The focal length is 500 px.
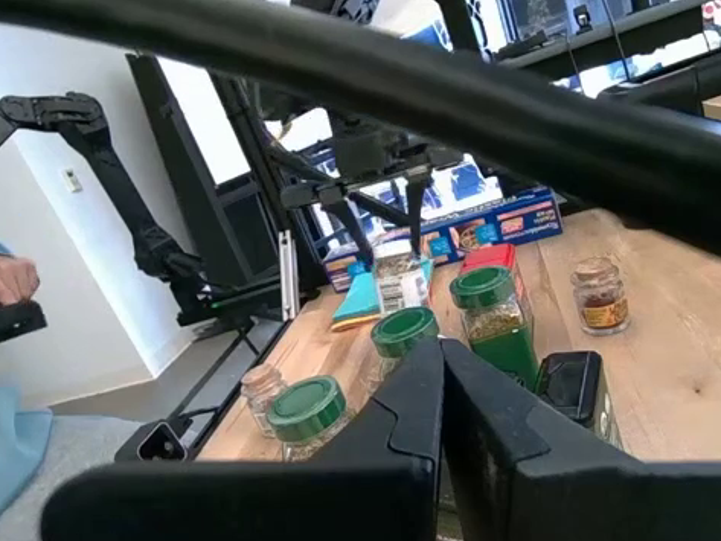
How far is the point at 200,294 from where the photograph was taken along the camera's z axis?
89.1 cm

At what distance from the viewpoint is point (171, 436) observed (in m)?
0.468

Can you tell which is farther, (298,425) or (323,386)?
(323,386)

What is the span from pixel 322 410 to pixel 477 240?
46.7 centimetres

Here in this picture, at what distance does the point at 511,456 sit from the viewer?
5.9cm

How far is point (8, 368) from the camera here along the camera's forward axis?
8.172ft

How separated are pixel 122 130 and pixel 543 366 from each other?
2.895m

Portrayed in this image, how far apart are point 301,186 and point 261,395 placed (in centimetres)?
20.0

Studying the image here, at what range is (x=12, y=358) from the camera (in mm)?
2472

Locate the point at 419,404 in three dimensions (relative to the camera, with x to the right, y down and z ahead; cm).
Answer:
(0.9, 2.0, 7.3)

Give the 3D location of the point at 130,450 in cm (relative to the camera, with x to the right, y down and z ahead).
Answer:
(-19.8, 15.6, 44.1)

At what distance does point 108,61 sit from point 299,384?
300.2 centimetres

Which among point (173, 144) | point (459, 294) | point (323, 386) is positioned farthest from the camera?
point (173, 144)

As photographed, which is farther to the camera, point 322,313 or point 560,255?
point 322,313

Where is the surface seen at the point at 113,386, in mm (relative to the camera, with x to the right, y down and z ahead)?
(-1193, 563, 2479)

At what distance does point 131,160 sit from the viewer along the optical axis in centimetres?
269.9

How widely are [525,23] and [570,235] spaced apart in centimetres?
59.1

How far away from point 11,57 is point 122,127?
0.576 meters

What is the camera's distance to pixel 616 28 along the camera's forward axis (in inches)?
36.82

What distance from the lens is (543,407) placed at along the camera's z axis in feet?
0.232

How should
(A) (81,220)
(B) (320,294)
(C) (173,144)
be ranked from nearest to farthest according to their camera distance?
1. (B) (320,294)
2. (A) (81,220)
3. (C) (173,144)

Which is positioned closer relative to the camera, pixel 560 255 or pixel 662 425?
pixel 662 425

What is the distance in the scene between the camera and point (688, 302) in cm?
40.3
